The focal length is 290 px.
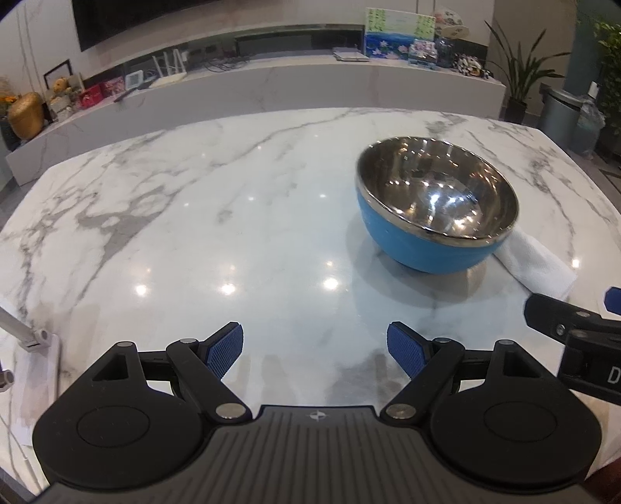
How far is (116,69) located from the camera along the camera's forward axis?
1137 millimetres

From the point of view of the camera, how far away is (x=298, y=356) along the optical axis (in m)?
0.184

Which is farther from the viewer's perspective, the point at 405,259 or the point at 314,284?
the point at 314,284

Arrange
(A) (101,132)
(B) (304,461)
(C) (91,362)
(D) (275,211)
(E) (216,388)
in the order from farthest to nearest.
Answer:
(A) (101,132) → (D) (275,211) → (C) (91,362) → (E) (216,388) → (B) (304,461)

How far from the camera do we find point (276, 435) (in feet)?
0.172

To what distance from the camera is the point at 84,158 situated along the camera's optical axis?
1.390 ft

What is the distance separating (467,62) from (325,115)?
1336 millimetres

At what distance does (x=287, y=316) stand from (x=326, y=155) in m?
0.225

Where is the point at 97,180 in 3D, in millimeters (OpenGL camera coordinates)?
(-349, 123, -352)

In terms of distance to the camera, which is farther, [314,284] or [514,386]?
[314,284]

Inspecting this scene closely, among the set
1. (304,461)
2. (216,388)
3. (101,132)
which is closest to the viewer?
(304,461)

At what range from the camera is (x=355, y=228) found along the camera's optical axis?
26.0cm

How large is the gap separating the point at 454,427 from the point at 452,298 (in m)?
0.177

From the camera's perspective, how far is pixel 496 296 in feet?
0.682

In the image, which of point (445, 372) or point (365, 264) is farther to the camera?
point (365, 264)

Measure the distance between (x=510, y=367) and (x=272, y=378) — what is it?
0.141m

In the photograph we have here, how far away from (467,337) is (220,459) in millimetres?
194

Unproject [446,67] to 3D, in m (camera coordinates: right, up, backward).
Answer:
(0.697, 1.024, -1.190)

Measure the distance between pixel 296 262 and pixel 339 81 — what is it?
1263 mm

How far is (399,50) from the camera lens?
1.204 meters

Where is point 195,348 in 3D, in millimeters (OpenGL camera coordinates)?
(-46, -35, -100)

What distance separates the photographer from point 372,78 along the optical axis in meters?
1.165

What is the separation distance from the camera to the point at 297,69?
112.2 centimetres
